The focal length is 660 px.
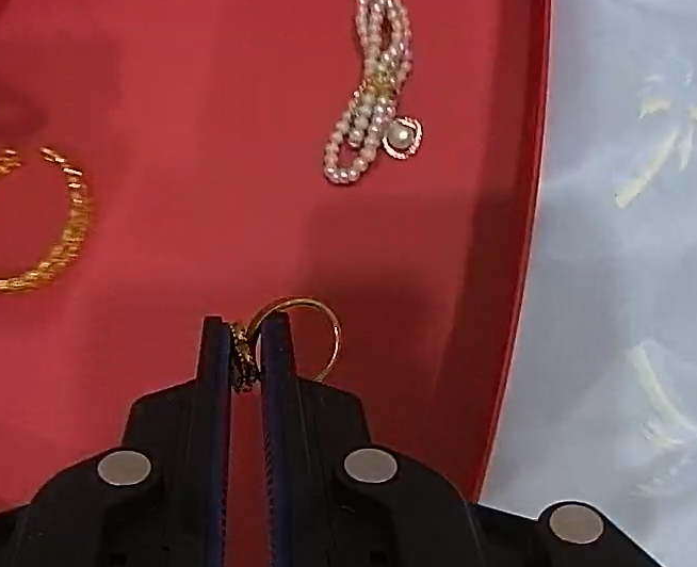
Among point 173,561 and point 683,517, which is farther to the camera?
point 683,517

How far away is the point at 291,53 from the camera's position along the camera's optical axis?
0.724 feet

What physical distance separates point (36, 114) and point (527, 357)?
20.0 centimetres

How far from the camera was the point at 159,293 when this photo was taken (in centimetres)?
20.5

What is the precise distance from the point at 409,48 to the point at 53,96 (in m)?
0.14

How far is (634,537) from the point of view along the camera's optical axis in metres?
0.17

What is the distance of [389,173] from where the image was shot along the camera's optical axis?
203mm

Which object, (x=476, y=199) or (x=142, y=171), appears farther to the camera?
(x=142, y=171)

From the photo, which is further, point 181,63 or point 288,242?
point 181,63

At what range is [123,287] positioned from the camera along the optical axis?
20.7cm

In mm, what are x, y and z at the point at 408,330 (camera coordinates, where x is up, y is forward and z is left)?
(-14, 189, -17)

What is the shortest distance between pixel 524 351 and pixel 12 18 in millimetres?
253

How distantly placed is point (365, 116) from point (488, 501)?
119 mm

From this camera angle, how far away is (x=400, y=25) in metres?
0.20

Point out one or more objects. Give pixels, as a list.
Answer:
- thin gold ring (306, 324)
- tray (522, 122)

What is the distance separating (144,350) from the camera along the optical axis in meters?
0.20

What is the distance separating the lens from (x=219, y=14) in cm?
23.1

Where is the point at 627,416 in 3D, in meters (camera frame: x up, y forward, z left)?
(-0.041, 0.179, -0.081)
